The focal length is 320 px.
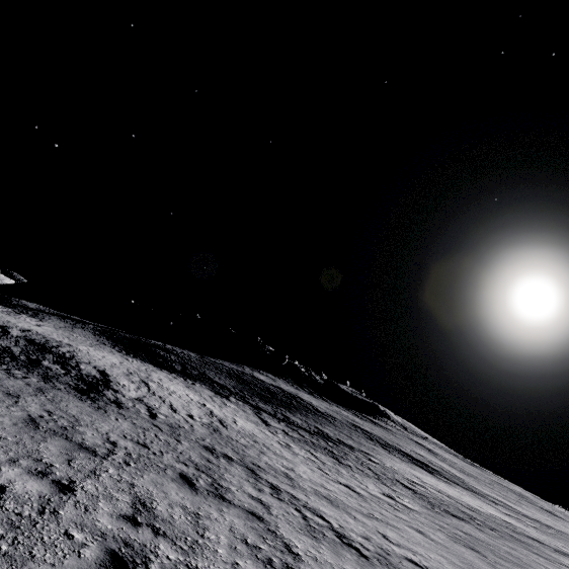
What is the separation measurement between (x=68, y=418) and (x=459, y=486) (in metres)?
38.5

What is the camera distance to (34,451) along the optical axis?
20.9 ft

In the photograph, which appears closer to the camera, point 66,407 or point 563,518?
point 66,407

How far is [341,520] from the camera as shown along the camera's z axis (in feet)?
31.3

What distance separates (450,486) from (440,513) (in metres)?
17.3

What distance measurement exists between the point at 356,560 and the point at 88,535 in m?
5.57

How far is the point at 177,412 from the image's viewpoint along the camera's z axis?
17.1 metres

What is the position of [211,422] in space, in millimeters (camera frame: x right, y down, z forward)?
(-4038, 7588, 17875)

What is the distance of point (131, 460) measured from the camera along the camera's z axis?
784cm

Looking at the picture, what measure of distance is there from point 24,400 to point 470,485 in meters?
46.6

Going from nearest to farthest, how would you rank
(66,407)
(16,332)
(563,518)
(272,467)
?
(66,407) < (272,467) < (16,332) < (563,518)

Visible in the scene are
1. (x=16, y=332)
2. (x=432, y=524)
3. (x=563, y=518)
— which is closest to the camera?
(x=432, y=524)

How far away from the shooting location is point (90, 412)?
425 inches

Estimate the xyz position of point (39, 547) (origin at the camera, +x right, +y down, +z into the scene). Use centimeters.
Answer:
(-290, 312, 387)

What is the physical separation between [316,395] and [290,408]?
25.0 meters

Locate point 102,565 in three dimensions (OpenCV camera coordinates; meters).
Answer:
(-2.21, 3.41, 3.98)

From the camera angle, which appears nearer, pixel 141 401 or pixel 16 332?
pixel 141 401

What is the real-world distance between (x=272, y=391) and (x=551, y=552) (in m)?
29.3

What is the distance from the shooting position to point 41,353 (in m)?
18.2

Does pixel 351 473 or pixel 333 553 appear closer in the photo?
pixel 333 553

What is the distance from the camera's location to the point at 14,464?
5.56 metres

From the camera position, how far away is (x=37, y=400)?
9918mm

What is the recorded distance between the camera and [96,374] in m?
18.5
